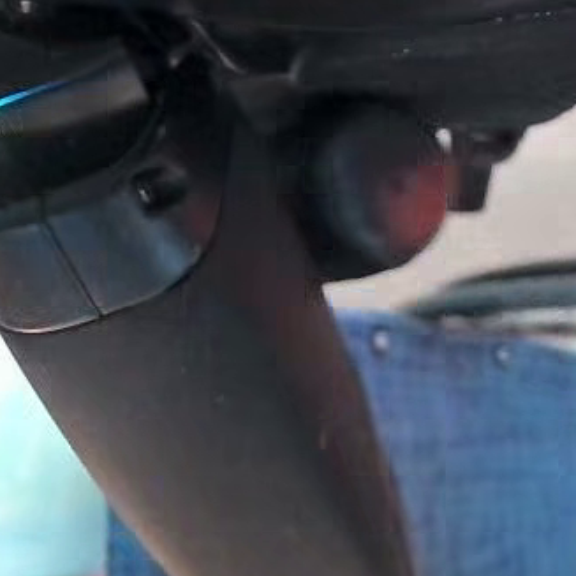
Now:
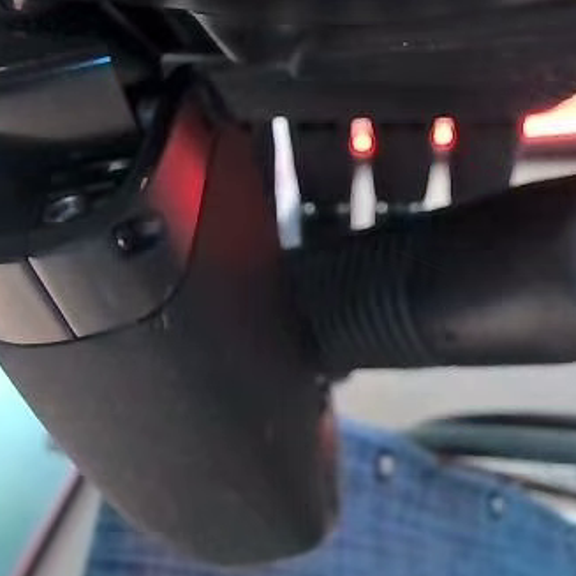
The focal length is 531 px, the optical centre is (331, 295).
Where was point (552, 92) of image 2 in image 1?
on the gripper
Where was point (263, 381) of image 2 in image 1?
on the gripper
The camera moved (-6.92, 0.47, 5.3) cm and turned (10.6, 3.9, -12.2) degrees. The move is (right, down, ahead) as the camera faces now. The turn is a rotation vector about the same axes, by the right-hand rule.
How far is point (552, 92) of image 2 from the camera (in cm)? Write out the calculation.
In image 1: it moves with the camera, so can't triangulate
Estimated depth ~ 7.0 cm
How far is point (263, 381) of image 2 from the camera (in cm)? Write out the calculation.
In image 1: it moves with the camera, so can't triangulate
Estimated depth ~ 7.6 cm
